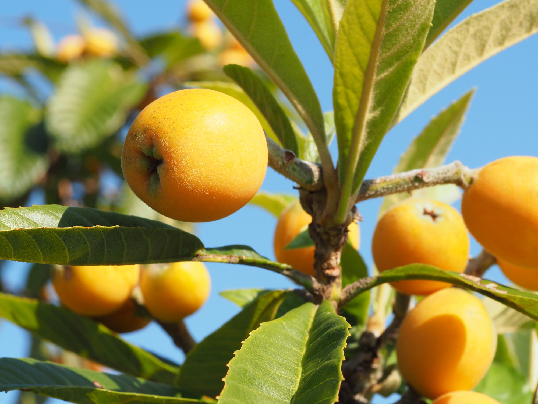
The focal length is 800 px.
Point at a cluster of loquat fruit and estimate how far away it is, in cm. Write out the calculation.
Location: (120, 287)
Edge pixels: (56, 293), (208, 291)
Span in pixels = √((208 − 56)² + (293 − 291)²) = 152 px
Actual span ≈ 6.6 cm
Depth = focal length × actual span / span in pixels = 800 × 6.6 / 152 = 34.7 cm
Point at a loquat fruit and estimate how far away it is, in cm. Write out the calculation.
Location: (194, 155)
Edge pixels: (121, 159), (266, 151)
Span in pixels = √((266 − 121)² + (159 − 151)²) = 145 px
Actual span ≈ 4.2 cm
Depth = focal length × actual span / span in pixels = 800 × 4.2 / 145 = 23.2 cm
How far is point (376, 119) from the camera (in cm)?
25.7
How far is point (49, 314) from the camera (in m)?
0.330
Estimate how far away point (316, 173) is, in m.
0.270
